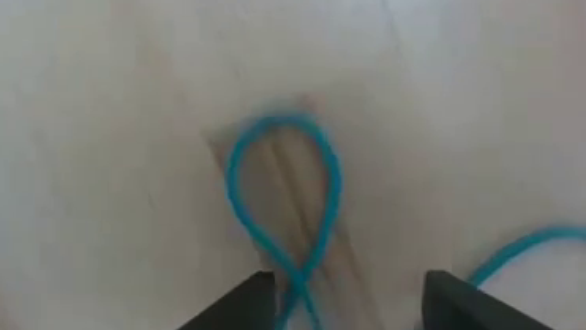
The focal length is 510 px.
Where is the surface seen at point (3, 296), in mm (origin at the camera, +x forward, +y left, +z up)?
(110, 62, -28)

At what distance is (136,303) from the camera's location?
0.367ft

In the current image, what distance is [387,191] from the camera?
0.111m

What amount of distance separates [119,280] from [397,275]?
0.201ft

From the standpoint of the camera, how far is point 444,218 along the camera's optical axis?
11.3 centimetres

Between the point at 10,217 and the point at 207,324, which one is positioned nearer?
the point at 207,324

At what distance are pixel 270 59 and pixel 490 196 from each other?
5.6 centimetres

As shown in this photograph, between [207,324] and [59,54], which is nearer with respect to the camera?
[207,324]

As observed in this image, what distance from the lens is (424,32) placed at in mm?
107

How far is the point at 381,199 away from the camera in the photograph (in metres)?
0.111

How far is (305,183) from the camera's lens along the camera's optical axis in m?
0.110

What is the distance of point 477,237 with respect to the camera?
0.374ft

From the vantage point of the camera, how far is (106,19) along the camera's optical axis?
0.338ft

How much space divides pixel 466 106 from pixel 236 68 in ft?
0.160

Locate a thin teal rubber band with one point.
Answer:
(302, 278)

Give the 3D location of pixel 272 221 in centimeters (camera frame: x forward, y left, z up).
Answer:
(11.0, 0.4, -1.2)

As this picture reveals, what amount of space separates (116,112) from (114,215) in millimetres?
21
